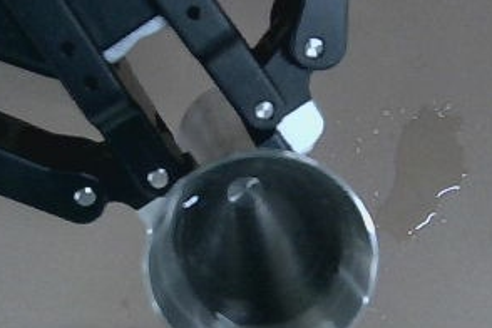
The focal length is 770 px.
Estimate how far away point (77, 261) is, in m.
0.364
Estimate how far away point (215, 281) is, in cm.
17.9
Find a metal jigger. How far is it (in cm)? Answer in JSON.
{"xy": [263, 241], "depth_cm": 17.8}
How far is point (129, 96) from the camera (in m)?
0.189
